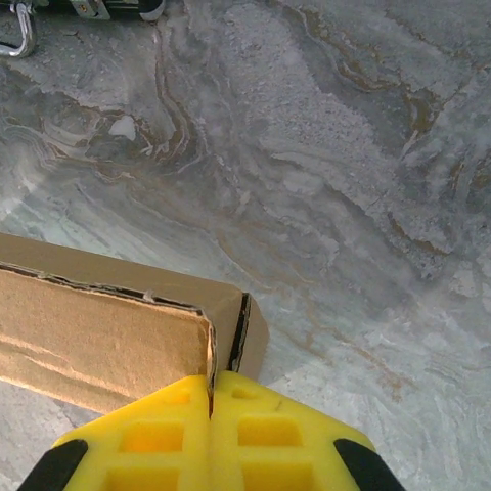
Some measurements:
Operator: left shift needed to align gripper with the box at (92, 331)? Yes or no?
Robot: Yes
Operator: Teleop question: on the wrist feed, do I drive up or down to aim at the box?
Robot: up
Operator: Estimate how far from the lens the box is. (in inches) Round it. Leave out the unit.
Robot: 4
